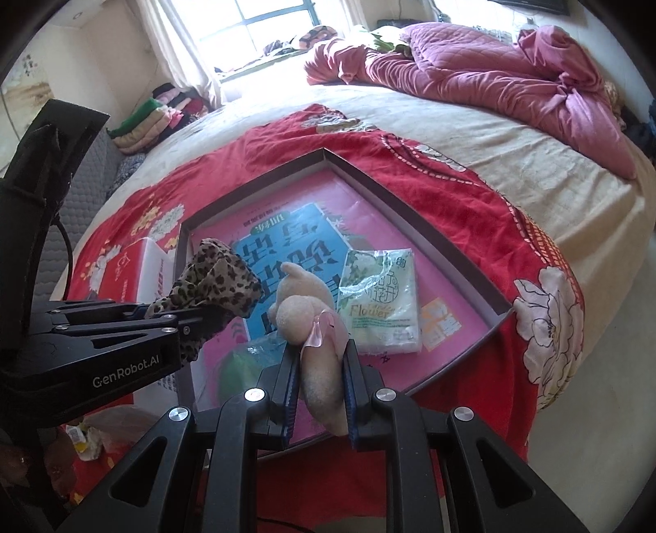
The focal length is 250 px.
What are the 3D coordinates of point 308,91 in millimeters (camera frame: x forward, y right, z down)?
(813, -61, -763)

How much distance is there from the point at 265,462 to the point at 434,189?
0.289 meters

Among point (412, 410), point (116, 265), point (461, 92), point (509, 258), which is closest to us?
point (412, 410)

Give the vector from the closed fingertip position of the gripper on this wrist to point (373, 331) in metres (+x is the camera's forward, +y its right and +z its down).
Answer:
(0.022, 0.030, -0.005)

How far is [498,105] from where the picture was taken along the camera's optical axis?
336 millimetres

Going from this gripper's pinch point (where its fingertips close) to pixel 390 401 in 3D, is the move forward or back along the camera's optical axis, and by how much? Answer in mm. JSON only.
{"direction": "back", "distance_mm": 57}

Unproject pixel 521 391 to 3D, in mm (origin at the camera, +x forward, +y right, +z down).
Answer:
(121, 136, 76)

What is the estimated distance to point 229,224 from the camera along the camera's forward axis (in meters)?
0.309

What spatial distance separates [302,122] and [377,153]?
0.302 meters

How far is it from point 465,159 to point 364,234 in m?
0.196

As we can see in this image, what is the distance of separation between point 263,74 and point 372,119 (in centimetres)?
257.7

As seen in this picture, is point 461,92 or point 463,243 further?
point 461,92

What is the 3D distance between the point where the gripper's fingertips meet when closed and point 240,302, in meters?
0.067

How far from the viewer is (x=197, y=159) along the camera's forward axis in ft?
1.865

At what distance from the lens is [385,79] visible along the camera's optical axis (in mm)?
572

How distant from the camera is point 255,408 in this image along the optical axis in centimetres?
7.1

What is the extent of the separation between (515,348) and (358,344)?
11.4 cm

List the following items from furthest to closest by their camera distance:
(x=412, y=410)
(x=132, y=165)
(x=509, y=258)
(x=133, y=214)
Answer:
(x=132, y=165) → (x=133, y=214) → (x=509, y=258) → (x=412, y=410)

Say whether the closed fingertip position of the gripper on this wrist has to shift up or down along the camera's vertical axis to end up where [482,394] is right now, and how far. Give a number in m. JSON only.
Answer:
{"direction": "down", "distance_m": 0.037}

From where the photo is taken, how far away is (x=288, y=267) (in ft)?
0.483

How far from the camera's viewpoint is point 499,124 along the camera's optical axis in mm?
322

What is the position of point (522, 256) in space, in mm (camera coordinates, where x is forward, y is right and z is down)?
(164, 168, -20)

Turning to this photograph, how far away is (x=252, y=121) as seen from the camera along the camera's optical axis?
711 millimetres

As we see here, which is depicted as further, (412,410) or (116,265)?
(116,265)

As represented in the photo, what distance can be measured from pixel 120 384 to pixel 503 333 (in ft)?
0.698

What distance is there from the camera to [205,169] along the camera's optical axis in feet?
1.702

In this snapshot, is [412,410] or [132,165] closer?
[412,410]
